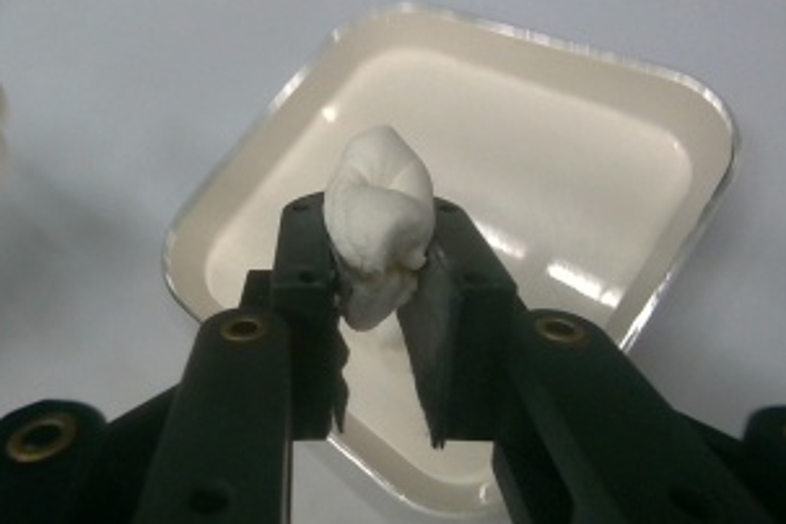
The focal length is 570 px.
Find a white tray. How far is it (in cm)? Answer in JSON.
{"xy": [574, 141], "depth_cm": 19.3}
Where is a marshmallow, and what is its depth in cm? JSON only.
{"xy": [380, 216], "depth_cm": 8.9}
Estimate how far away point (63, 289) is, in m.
0.248
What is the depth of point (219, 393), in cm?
6.0
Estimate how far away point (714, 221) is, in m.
0.166
